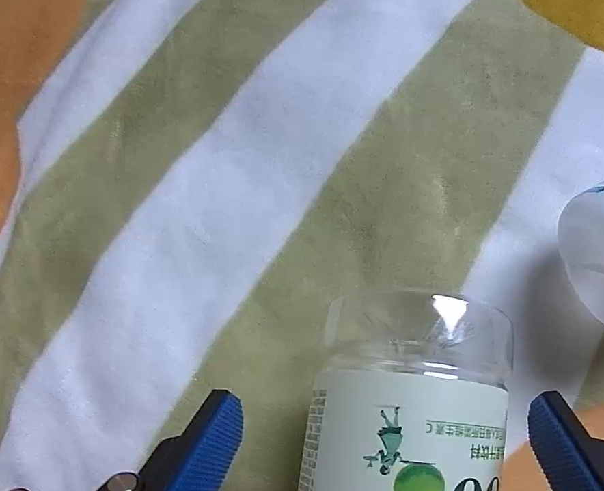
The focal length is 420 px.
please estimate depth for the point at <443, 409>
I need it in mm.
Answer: 94 mm
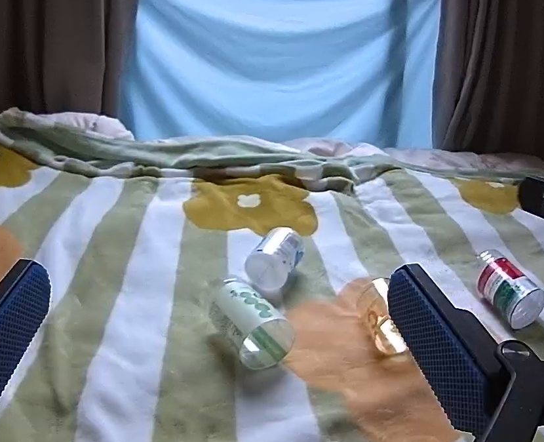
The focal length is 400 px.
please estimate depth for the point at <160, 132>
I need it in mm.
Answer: 1290 mm
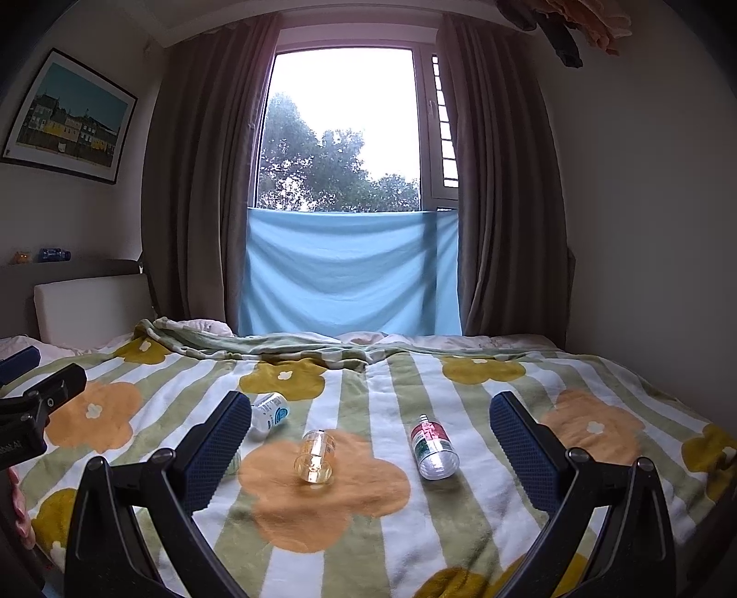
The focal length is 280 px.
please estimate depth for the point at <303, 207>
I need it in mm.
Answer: 1339 mm
